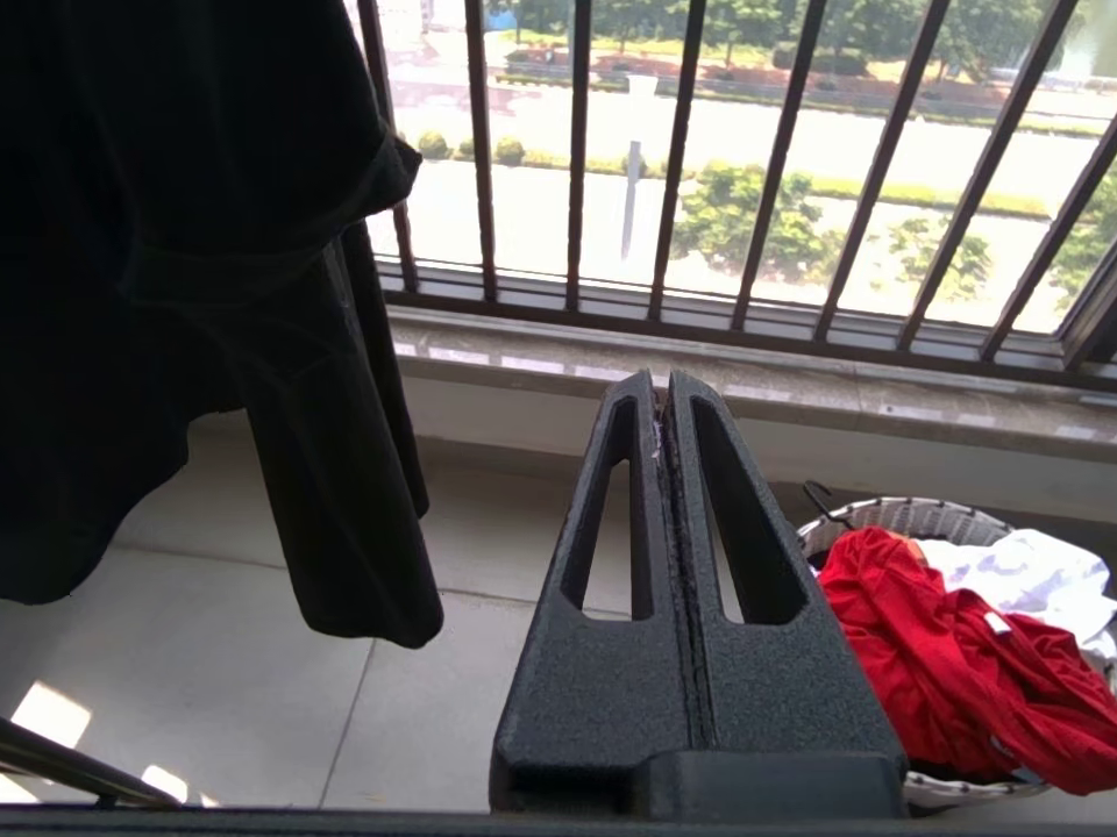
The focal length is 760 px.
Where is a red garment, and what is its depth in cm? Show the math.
Position in the image: (976, 687)
Edges: (942, 764), (1026, 616)
Span in pixels = sqrt((1026 - 942)**2 + (764 - 616)**2) = 170 px
Actual span ~ 17.8 cm
Depth = focal length * actual span / span in pixels = 760 * 17.8 / 170 = 79.6 cm
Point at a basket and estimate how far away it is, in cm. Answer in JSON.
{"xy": [919, 519], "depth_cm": 96.9}
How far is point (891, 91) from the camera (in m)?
0.898
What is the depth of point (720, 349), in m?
1.201
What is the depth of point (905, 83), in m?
0.876
